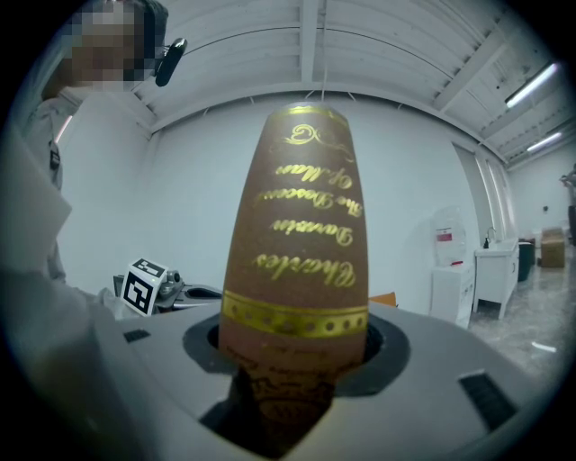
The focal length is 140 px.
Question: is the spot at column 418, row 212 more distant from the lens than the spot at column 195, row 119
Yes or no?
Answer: No.

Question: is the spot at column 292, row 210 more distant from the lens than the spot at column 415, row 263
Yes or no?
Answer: No.

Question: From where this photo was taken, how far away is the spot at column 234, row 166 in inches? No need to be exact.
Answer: 40 inches.

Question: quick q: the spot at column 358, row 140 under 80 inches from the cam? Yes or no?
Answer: Yes.

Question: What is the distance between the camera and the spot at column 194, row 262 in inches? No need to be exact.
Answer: 36 inches.

